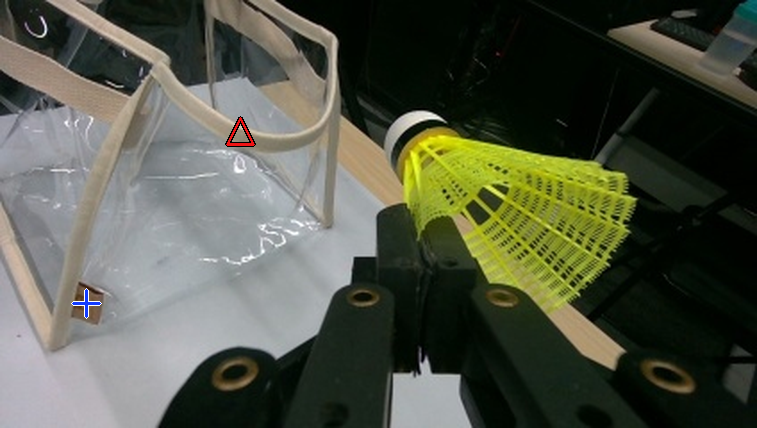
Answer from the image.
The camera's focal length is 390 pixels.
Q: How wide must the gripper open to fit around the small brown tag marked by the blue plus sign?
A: Approximately 0.8 inches
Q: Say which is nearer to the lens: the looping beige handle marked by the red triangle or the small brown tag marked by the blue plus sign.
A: The looping beige handle
